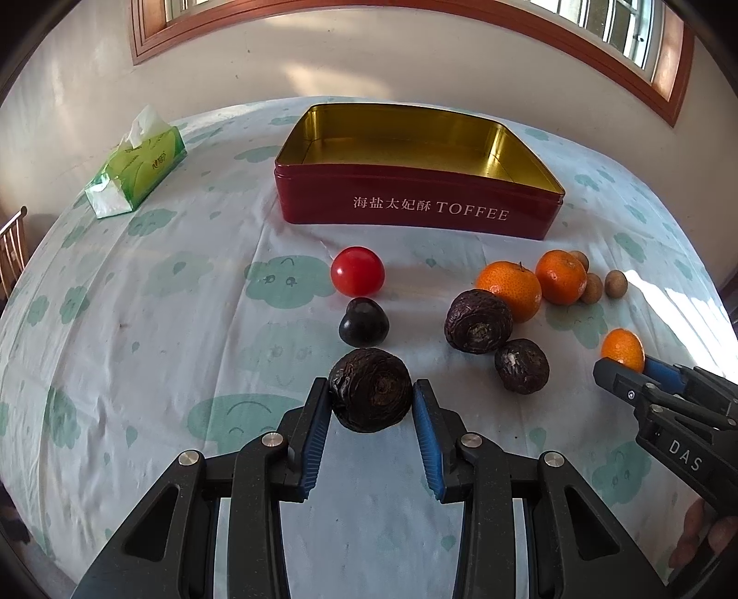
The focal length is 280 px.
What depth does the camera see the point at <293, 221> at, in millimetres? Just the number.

207

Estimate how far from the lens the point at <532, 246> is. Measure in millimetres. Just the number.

210

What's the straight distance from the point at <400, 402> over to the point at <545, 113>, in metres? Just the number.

0.753

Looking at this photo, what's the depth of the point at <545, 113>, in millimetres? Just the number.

465

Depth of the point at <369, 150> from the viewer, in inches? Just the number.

11.3

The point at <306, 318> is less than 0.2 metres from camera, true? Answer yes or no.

yes

